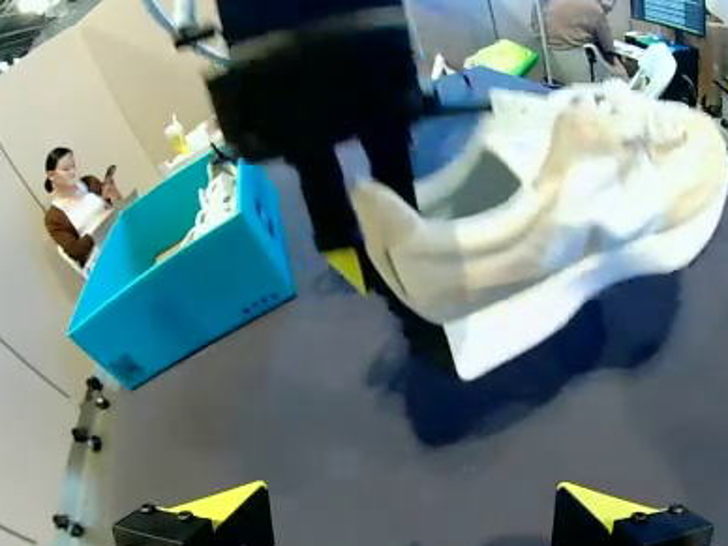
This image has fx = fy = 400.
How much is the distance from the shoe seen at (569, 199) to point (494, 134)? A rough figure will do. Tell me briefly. About 5 centimeters apart.
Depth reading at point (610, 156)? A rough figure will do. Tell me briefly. It's 17 centimeters away.
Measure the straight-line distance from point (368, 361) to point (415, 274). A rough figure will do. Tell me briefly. Best guess: 22 centimeters.
